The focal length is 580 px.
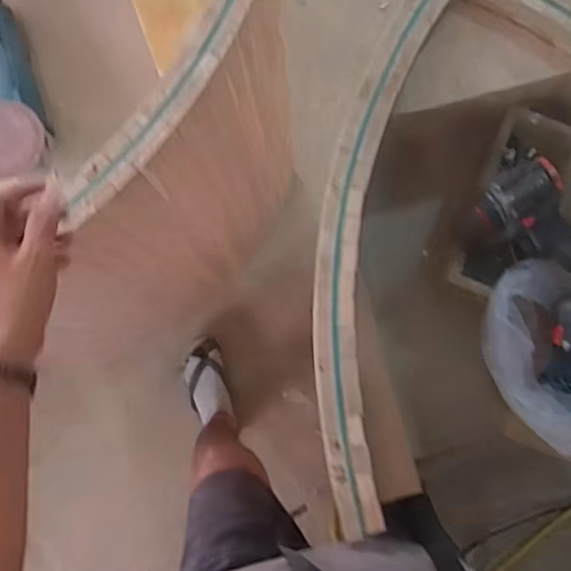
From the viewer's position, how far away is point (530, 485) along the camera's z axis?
131.1 centimetres

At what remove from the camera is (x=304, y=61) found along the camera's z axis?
1789 mm

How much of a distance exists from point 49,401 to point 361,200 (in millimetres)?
1194

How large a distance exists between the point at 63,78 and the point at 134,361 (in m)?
0.757

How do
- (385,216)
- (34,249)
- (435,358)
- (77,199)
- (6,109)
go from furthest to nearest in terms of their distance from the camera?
1. (435,358)
2. (385,216)
3. (6,109)
4. (77,199)
5. (34,249)

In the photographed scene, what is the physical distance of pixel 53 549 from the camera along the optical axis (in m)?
1.554

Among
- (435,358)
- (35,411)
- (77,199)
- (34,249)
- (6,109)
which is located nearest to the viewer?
(34,249)

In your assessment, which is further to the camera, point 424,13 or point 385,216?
point 385,216

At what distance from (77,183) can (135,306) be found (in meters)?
0.830

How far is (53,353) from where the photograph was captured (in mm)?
1520

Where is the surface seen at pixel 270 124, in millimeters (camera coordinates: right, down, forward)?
(-21, -283, 1044)

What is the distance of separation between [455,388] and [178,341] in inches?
27.10

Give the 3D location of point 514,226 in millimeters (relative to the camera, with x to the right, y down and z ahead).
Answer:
(277, -70, 674)

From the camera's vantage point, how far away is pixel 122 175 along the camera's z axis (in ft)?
2.149

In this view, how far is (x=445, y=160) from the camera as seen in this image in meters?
0.899

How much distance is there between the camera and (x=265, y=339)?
1561mm

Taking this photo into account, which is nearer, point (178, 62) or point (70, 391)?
point (178, 62)

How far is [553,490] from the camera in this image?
128.5cm

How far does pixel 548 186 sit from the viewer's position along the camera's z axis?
2.153 feet

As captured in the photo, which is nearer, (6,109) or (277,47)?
(6,109)

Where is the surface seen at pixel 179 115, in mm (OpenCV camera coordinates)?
(-112, -186, 662)

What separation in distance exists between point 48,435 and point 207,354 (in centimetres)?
46.4

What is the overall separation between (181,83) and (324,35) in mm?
1266
